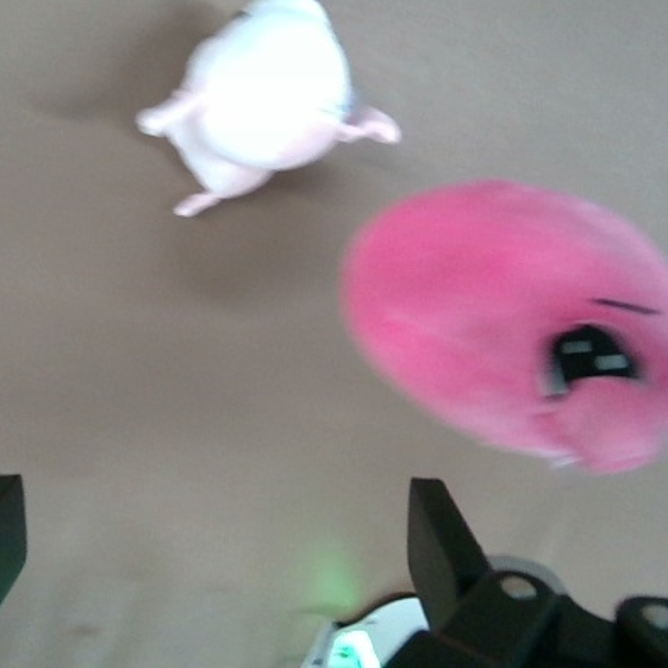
how far should the hand go to the side and up or down to be in front of the toy @ (261, 104) right 1 centimeter, up 14 centimeters
What's the forward offset of the toy @ (261, 104) from the fingertips along the tool axis? ~24 centimeters
